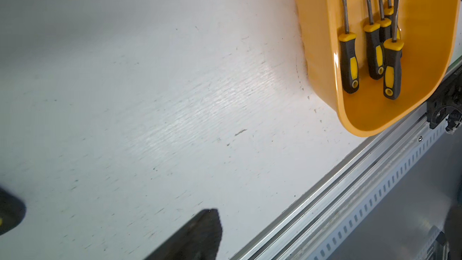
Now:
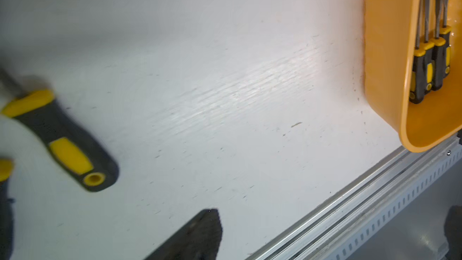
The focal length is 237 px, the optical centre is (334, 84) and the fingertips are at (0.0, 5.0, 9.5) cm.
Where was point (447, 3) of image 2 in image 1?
out of view
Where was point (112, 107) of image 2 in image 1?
[5, 141]
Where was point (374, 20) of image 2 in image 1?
[305, 19]
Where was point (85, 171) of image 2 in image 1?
out of view
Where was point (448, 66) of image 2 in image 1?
[400, 48]
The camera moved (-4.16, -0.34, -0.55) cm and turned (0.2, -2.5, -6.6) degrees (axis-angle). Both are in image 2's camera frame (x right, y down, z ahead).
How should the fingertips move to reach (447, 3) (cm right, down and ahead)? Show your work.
Match in image 1: out of view, so can't triangulate
Depth by eye ≈ 25.6 cm
Right of the camera ≈ 12.2 cm
Down from the camera ≈ -8.2 cm
Offset = (right, down, depth) − fingertips = (12.2, -8.2, 25.6) − (0.0, 5.0, 9.5) = (12.2, -13.2, 16.1) cm
If I closed now, would that point be between the fingertips? no
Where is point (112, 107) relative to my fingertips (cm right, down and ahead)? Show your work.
Match in image 1: (5, 141)
Lens distortion: small
Without the rotation = (5, 141) rotated by (-0.2, 2.5, 6.6) degrees = (29, 103)
Disparity in x = 29 − 112 = -83 px
Pixels from centre = 29 − 334 = -305 px
Depth = (focal length × move right − pixels from centre × move ahead) / disparity = (237 × (-4.16) − (-305) × (-0.55)) / (-83) = (-985.92 − 167.75) / (-83) = -1153.67 / (-83) = 13.9 cm
Right of the camera ≈ -13.1 cm
Down from the camera ≈ 1.2 cm
Offset = (right, down, depth) − fingertips = (-13.1, 1.2, 13.9) − (0.0, 5.0, 9.5) = (-13.1, -3.8, 4.4) cm
If I closed now, would that point be between the fingertips? no
